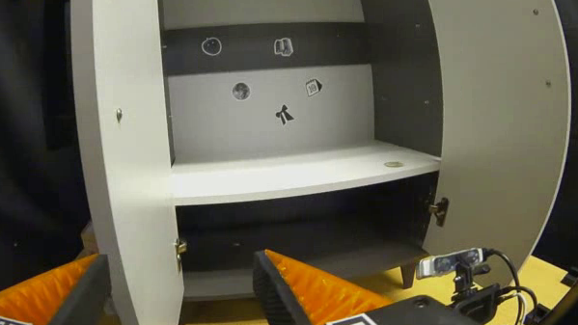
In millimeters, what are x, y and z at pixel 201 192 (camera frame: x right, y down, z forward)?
(-124, 51, 431)

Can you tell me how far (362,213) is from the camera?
2.519ft

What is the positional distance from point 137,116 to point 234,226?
1.759ft

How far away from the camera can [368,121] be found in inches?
30.66

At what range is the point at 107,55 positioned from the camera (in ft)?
0.49

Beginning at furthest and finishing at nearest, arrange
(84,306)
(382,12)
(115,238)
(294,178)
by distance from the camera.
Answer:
(382,12), (294,178), (115,238), (84,306)

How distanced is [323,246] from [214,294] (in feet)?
0.82

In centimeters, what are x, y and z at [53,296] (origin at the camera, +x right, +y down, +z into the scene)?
(-8.7, 7.0, 9.0)

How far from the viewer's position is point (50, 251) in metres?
0.80

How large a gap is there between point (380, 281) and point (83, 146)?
0.69 meters

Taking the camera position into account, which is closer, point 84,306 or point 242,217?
point 84,306

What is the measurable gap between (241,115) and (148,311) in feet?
1.78

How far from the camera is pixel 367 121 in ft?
2.55

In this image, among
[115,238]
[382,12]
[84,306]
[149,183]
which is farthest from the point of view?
[382,12]

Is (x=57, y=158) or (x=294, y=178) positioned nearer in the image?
(x=294, y=178)

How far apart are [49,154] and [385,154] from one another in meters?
0.92

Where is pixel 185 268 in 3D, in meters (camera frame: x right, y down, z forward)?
(-0.174, 0.231, 0.527)

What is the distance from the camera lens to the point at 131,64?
0.682 ft

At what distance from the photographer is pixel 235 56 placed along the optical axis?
645 mm

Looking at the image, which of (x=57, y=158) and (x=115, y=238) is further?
(x=57, y=158)

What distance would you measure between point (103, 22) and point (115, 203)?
0.416ft

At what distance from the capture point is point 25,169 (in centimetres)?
70.3

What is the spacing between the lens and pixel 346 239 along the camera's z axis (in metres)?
0.65
